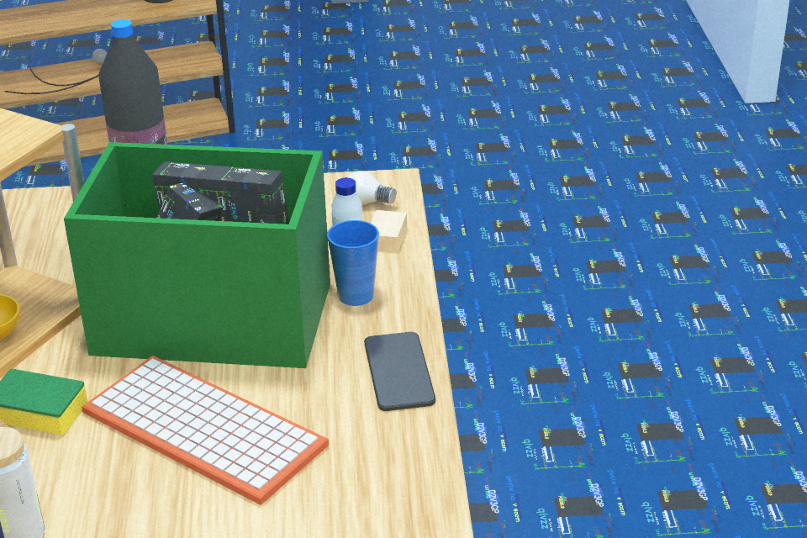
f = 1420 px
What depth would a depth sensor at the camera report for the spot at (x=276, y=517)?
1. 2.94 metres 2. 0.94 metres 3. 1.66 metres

3. 1.66 metres

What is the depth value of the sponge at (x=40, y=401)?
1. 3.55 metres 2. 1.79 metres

2. 1.79 metres

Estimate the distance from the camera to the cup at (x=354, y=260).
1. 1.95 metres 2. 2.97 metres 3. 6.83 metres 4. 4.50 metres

1. 1.95 metres

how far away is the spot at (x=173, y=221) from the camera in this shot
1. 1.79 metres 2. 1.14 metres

1. 1.79 metres

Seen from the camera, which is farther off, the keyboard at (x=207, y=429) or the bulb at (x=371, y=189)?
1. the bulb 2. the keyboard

1. the bulb

